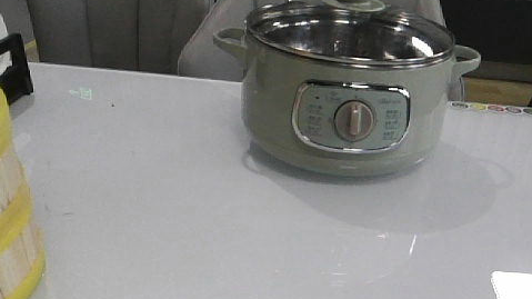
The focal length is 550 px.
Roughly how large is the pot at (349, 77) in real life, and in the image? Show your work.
Real size ≈ 25.4 cm
Opposite edges: (248, 16), (434, 143)
Size in pixels = √((434 − 248)² + (143 − 16)²) = 225 px
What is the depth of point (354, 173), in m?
0.597
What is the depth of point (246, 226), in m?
0.527
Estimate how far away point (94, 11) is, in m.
1.445
